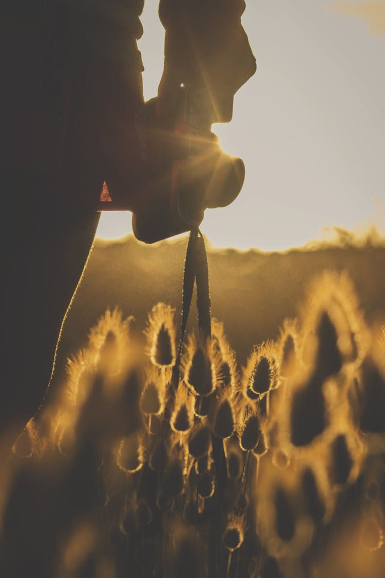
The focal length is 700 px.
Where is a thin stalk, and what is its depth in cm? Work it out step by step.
Location: (244, 480)
Opposite edges: (239, 513), (249, 449)
Apparent size = √((249 - 239)² + (513 - 449)²) = 65 px
Physical size ≈ 5.6 cm
Distance from the camera = focal length · physical size / apparent size = 700 · 5.6 / 65 = 60.3 cm
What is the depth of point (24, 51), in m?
0.415
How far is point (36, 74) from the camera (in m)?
0.416
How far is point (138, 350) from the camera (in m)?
0.675
